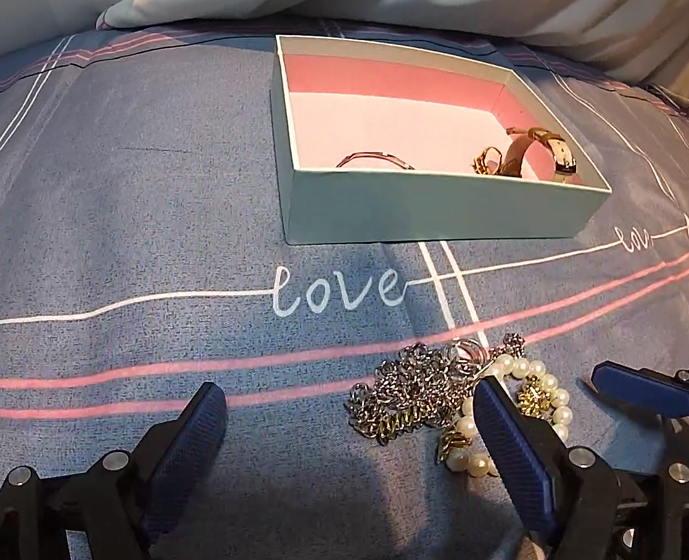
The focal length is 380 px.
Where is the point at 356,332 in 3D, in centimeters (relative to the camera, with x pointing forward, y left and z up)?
(16.3, -0.5, -2.3)

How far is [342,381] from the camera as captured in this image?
0.485 feet

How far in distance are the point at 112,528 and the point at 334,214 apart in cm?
14.9

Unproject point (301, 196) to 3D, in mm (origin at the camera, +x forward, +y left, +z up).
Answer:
(159, 18, 36)

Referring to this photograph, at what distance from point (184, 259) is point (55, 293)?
0.07 m

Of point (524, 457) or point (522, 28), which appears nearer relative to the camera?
point (524, 457)

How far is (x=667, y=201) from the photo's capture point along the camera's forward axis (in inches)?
11.16

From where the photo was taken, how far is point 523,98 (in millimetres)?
263

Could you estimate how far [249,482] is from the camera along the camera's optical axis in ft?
0.38

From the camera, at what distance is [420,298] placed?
184 millimetres

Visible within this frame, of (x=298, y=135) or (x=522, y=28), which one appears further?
(x=522, y=28)

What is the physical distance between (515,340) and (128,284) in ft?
0.61

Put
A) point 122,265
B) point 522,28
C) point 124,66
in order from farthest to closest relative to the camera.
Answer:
point 522,28
point 124,66
point 122,265

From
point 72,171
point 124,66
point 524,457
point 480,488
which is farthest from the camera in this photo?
point 124,66

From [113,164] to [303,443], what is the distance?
19.3 cm

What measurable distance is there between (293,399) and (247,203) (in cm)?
10.6

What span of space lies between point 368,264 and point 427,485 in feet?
0.35

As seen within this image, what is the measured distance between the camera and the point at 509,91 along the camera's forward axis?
0.28 metres

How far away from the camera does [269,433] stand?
0.422 feet

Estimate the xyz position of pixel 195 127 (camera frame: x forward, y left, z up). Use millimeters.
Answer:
(221, 98, 100)

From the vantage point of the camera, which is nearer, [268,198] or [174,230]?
[174,230]

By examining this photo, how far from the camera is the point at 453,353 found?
168 mm

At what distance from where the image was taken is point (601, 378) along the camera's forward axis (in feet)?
0.49
